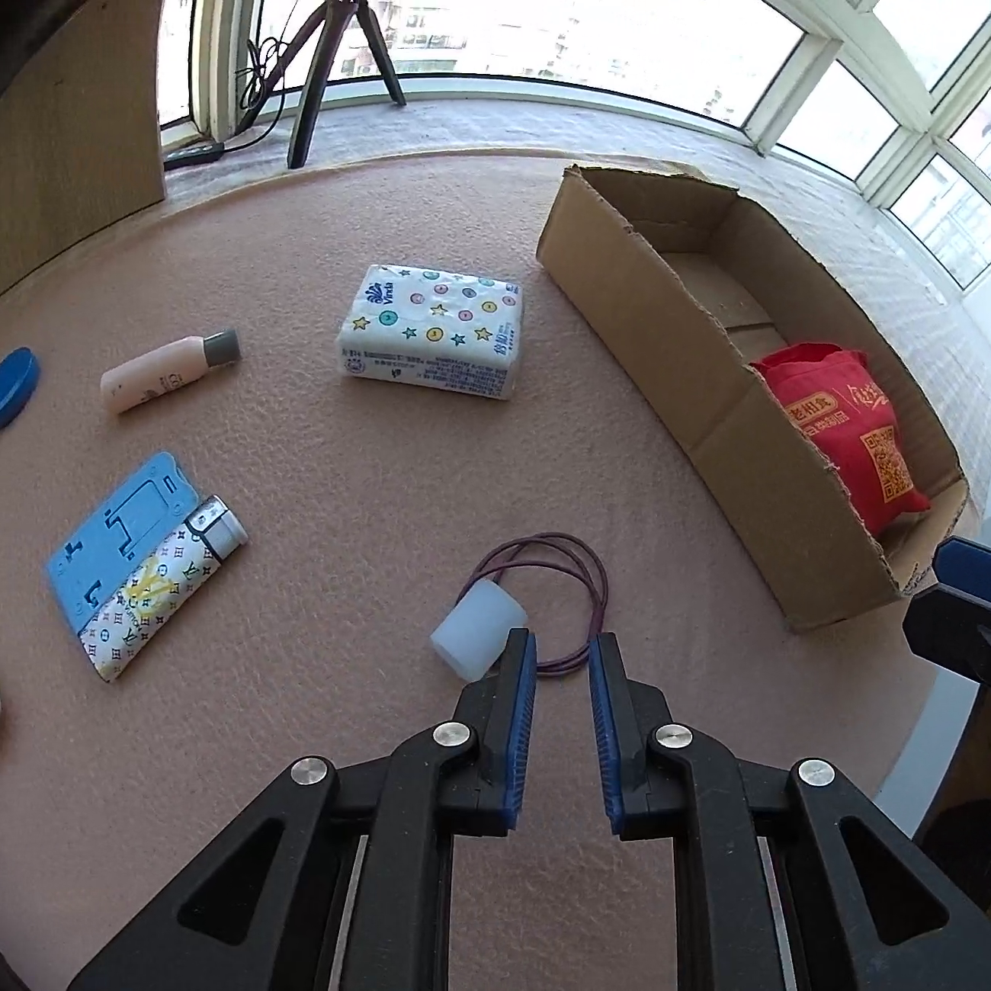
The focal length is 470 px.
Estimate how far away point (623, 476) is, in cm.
20.5
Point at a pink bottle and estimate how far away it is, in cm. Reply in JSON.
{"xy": [176, 363], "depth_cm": 14.2}
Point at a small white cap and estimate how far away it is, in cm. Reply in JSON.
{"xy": [473, 634], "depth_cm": 14.6}
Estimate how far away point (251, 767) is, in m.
0.114
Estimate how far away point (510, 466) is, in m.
0.189
